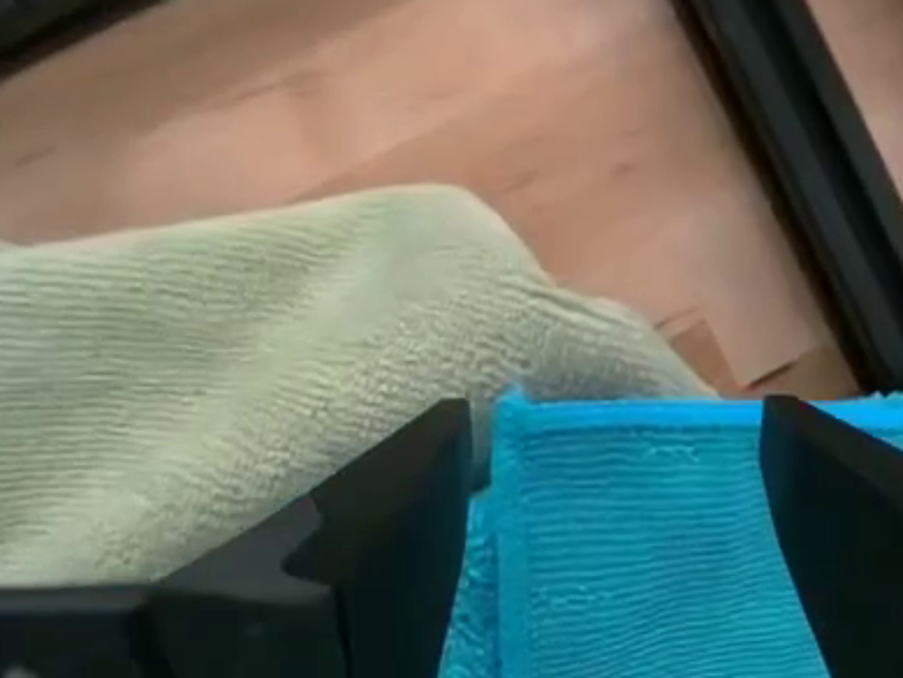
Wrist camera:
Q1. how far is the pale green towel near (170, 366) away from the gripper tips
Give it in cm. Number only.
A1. 9.5

